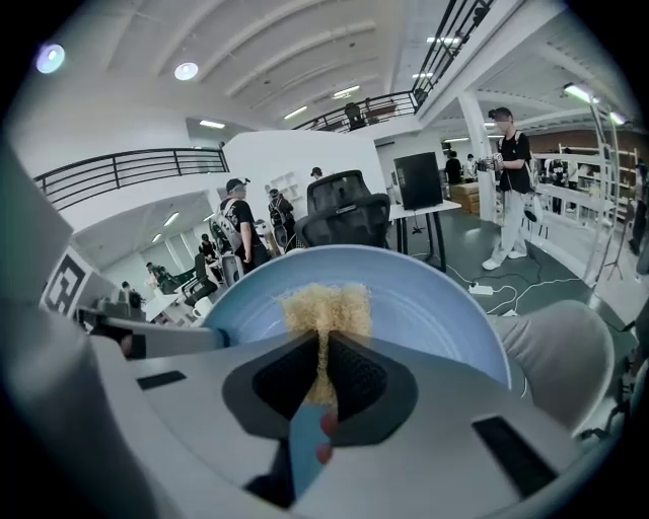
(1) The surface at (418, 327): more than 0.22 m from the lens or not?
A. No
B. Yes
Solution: A. No
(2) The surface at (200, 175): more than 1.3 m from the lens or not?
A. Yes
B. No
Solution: A. Yes
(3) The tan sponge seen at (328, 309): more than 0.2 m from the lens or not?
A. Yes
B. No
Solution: B. No
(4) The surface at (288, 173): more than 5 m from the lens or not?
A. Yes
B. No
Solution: B. No
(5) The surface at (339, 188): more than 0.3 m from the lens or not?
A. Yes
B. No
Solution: A. Yes
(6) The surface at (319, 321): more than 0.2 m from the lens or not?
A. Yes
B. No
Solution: B. No
